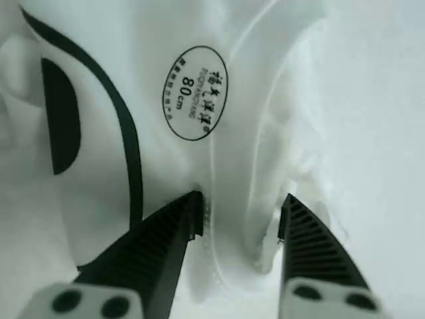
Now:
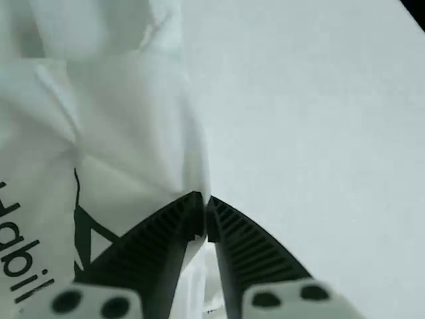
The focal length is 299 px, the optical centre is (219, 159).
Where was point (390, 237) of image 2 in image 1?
out of view
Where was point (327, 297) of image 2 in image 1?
on the gripper
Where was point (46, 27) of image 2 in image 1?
out of view
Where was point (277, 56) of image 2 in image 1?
out of view
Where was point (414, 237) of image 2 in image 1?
out of view
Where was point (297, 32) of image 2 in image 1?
out of view
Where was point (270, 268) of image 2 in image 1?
on the gripper
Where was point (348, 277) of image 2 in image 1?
out of view
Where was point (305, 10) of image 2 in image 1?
out of view
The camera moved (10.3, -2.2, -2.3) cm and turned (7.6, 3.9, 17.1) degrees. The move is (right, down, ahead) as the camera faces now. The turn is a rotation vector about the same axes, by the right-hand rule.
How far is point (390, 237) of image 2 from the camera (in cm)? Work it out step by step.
In image 1: out of view, so can't triangulate
Depth ~ 22.2 cm
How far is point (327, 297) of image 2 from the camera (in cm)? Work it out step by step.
In image 1: it moves with the camera, so can't triangulate
Depth ~ 6.9 cm
